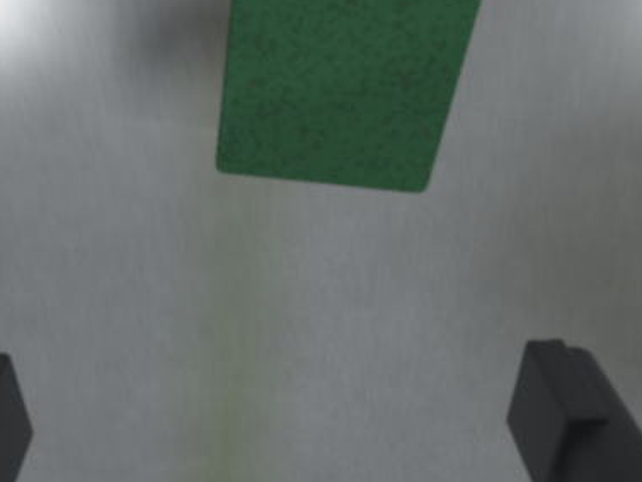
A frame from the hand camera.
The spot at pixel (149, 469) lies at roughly 0.33 metres from the camera.
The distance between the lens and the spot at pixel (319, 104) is 0.19 metres.
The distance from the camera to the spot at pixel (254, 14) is 0.17 metres.
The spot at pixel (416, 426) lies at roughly 0.32 metres from the camera.
